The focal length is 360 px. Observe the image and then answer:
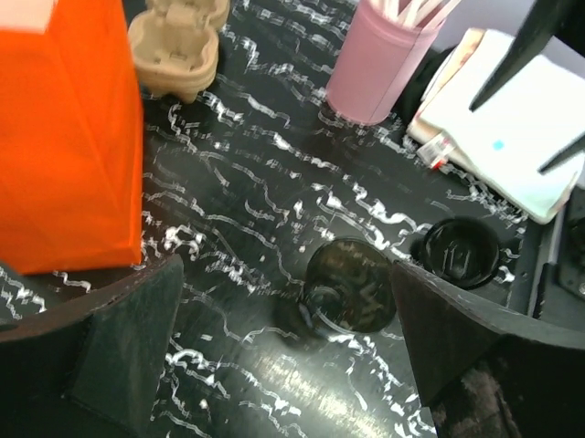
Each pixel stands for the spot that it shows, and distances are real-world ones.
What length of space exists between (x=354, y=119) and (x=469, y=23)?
0.341 metres

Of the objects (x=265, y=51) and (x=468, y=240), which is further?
(x=265, y=51)

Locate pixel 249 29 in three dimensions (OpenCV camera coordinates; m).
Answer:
(-0.073, -0.313, 0.574)

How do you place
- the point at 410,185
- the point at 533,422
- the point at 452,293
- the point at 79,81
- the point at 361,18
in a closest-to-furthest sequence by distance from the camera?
the point at 533,422 → the point at 452,293 → the point at 79,81 → the point at 361,18 → the point at 410,185

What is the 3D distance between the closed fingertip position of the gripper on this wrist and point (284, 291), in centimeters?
24.8

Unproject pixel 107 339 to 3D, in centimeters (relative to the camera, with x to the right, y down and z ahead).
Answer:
(-4.6, 2.9, 8.6)

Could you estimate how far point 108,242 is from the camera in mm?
308

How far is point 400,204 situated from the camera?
0.479m

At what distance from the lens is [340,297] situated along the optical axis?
1.308 feet

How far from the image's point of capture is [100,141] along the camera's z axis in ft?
0.696

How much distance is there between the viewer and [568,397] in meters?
0.057

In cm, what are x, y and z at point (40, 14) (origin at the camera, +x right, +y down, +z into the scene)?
(-10.3, -8.5, 14.3)

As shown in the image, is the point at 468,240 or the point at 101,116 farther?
the point at 468,240

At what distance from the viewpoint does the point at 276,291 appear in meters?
0.388

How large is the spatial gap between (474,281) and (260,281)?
260 millimetres

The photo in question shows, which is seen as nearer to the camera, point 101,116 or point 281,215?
point 101,116

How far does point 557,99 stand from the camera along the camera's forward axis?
1.902 ft

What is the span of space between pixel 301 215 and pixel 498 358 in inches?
14.48

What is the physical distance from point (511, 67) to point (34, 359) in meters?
0.282

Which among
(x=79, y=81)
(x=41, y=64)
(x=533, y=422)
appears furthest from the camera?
(x=79, y=81)

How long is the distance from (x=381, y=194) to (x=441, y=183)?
104 millimetres

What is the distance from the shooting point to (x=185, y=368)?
0.336 m

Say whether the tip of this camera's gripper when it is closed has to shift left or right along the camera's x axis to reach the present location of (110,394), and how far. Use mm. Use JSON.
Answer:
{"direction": "left", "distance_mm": 44}

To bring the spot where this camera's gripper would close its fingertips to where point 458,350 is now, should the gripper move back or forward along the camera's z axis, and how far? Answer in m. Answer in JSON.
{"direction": "back", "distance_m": 0.058}

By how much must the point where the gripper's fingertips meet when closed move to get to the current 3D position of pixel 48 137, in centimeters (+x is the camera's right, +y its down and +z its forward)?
(-12.9, -6.5, 4.0)

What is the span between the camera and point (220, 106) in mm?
488

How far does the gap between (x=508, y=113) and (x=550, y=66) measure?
137 mm
